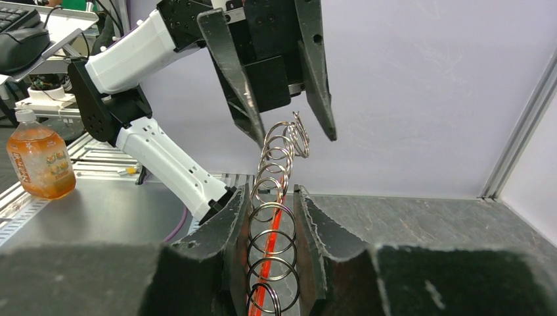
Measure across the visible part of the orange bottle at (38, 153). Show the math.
Physical span ≈ 20.2 cm
Opposite edges: (20, 110), (57, 198)
Span in the image = √((57 − 20)² + (198 − 110)²) = 95 px
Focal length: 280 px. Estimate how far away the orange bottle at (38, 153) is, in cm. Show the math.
Distance from the camera = focal length × physical span ÷ span in the image = 280 × 20.2 ÷ 95 = 59.5 cm
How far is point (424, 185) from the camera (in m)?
0.849
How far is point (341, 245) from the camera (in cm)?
7.3
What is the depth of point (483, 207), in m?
0.762
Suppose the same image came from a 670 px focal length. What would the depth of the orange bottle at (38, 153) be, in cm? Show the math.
Distance from the camera = focal length × physical span ÷ span in the image = 670 × 20.2 ÷ 95 = 142.5 cm
